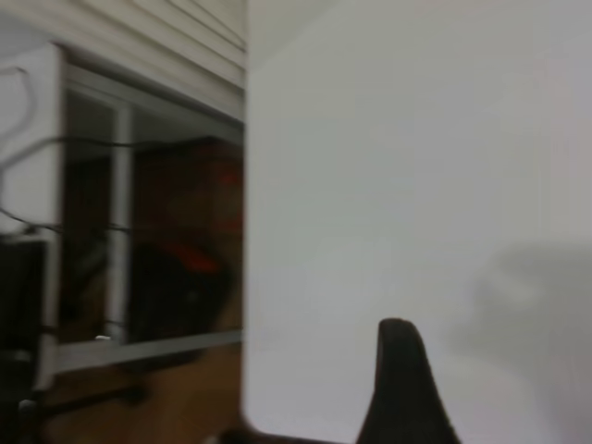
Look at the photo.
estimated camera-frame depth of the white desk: 57.1 cm.
